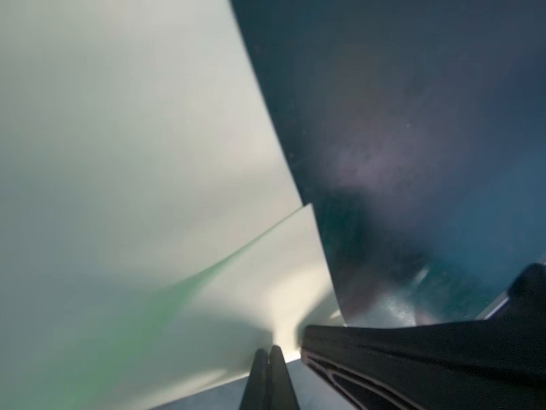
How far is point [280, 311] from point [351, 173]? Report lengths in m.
0.056 meters.
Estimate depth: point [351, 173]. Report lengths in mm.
83 millimeters.
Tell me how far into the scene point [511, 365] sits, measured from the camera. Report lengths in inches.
2.9 inches.
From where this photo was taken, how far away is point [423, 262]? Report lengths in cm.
14.0 centimeters.
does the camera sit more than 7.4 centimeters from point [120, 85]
No.
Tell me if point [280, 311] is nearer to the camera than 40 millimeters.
No.
